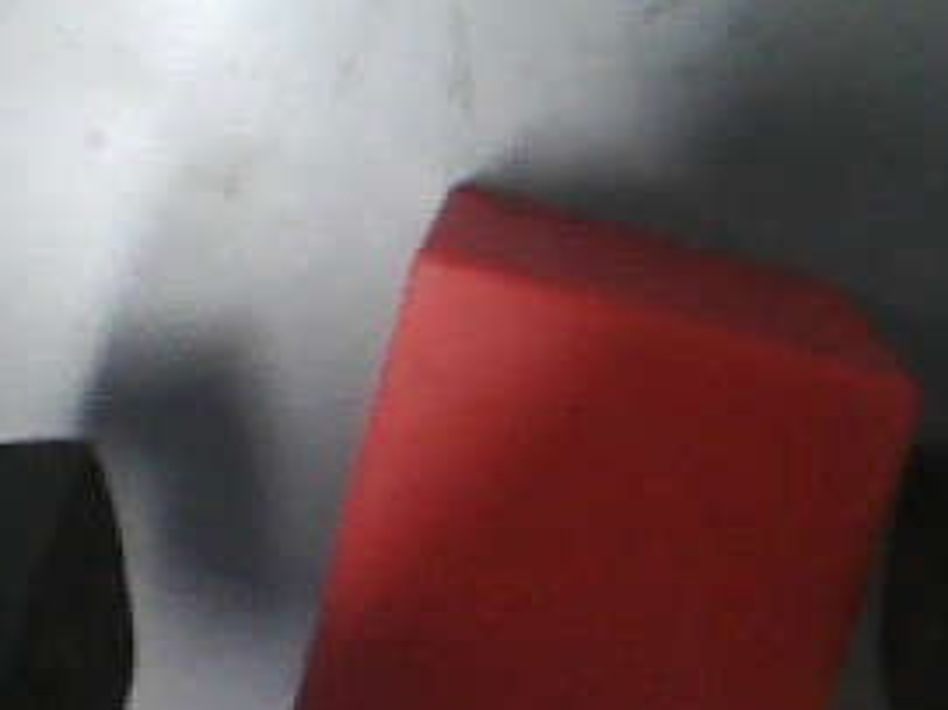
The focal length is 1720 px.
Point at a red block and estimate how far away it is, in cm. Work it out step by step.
Pixel: (620, 533)
Opposite edges: (357, 452), (861, 597)
Size in the image = sqrt((861 - 357)**2 + (597 - 452)**2) = 524 px
Actual size ~ 3.3 cm
Distance from the camera = focal length * actual size / size in the image = 1720 * 3.3 / 524 = 10.8 cm
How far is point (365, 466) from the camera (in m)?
0.112
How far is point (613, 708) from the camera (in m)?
0.112
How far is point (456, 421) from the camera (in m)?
0.112
